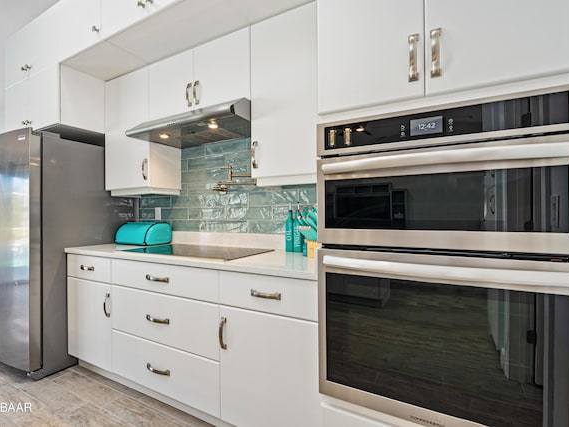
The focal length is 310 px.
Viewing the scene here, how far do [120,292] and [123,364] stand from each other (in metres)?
0.45

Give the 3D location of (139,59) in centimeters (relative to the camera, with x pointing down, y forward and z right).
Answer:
(-108, 213, -102)

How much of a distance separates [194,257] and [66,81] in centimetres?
171

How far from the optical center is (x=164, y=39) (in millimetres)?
1893

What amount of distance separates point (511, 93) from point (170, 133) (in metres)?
1.75

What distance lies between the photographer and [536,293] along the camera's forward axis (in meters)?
0.91

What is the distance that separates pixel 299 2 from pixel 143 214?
203 centimetres

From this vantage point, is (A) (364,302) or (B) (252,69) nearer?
(A) (364,302)

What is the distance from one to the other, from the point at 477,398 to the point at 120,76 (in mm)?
2836

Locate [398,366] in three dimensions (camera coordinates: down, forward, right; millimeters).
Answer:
(534, 1100, 396)

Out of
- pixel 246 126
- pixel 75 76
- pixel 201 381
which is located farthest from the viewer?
pixel 75 76

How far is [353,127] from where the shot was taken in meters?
1.17

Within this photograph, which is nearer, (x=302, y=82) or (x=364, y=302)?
(x=364, y=302)

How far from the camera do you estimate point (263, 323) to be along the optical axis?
139 cm

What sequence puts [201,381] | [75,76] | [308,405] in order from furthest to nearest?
1. [75,76]
2. [201,381]
3. [308,405]

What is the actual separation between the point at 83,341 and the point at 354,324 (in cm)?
195

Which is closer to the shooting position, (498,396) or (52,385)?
(498,396)

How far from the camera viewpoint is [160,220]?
8.49 ft

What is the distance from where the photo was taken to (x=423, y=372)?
1.06 metres

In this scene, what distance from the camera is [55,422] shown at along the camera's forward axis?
63.5 inches

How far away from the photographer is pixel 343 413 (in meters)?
1.19

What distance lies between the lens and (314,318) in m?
1.28

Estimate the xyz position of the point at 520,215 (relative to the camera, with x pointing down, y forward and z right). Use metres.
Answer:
(0.01, 0.92, 0.68)
